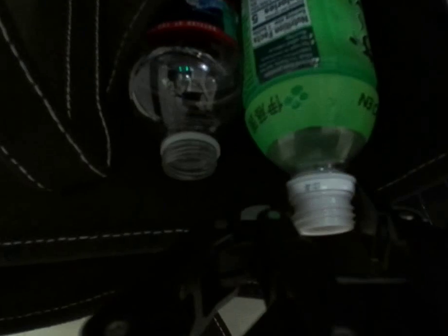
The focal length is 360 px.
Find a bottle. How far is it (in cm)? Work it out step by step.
Pixel: (310, 80)
Opposite edges: (246, 110), (377, 108)
Size in the image = √((377 − 246)² + (110 − 108)²) = 131 px
Physical size ≈ 5.6 cm
Depth = focal length × physical size ÷ size in the image = 360 × 5.6 ÷ 131 = 15.4 cm
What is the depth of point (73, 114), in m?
0.152
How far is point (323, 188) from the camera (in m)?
0.146
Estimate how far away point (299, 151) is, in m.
0.152
